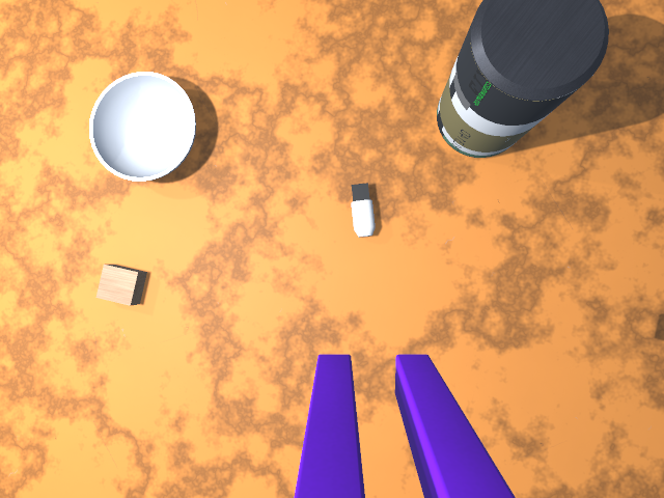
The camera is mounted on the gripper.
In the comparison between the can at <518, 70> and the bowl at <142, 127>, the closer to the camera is the can.
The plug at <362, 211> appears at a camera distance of 324 millimeters.
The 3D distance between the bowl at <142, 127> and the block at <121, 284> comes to 129 millimeters.
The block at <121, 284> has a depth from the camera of 337 millimeters.
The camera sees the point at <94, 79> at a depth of 361 millimeters.
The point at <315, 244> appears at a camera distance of 339 millimeters.
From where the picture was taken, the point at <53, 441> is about 352 millimeters away.
